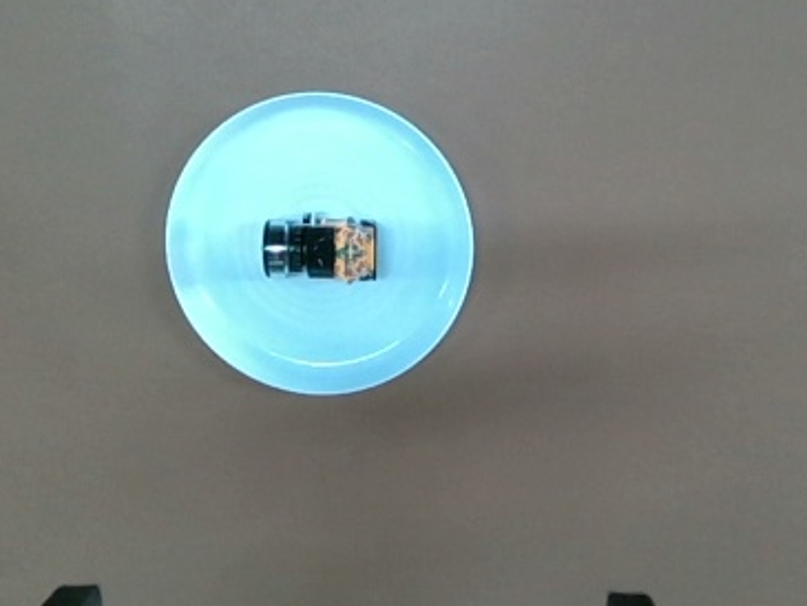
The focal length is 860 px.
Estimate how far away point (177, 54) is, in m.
0.50
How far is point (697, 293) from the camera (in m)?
0.55
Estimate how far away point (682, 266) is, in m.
0.54
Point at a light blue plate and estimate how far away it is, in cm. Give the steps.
Position in the image: (308, 153)
Edges: (166, 244), (472, 244)
Size in the image = 472 - 166 = 306 px
Real size: about 18.4 cm
Distance from the camera = focal length * real size / size in the image = 860 * 18.4 / 306 = 51.7 cm
